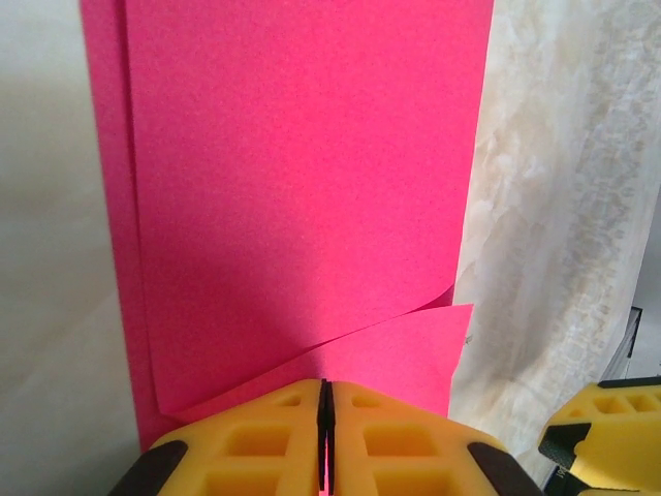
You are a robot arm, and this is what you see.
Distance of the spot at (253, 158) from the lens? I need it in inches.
roughly 2.8 in

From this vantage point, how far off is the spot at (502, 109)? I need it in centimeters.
roughly 13.2 cm

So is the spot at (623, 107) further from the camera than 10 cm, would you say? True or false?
true

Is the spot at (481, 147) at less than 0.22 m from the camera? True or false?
true

